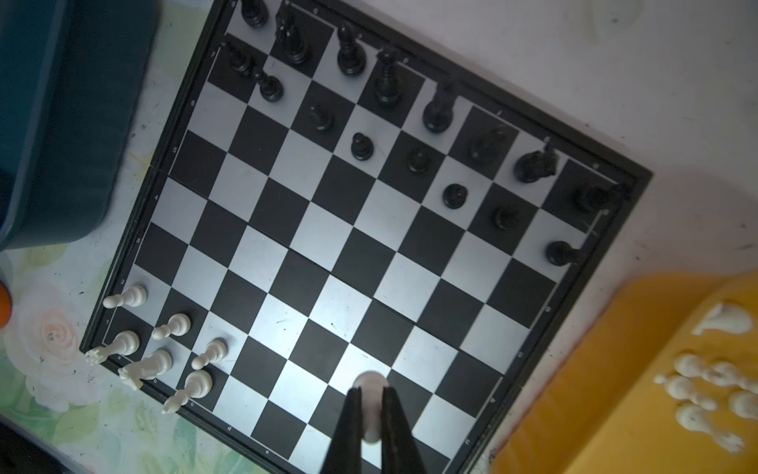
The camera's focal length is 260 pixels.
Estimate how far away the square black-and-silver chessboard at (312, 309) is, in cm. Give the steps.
Physical size ≈ 31.5 cm
Edges: (236, 449), (449, 60)
Apparent size = √((449 − 236)² + (449 − 60)²) = 443 px
Distance from the camera = focal length × physical size ÷ apparent size = 260 × 31.5 ÷ 443 = 18.5 cm
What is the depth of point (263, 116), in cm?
19.1
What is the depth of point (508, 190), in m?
0.180
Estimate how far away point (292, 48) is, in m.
0.178
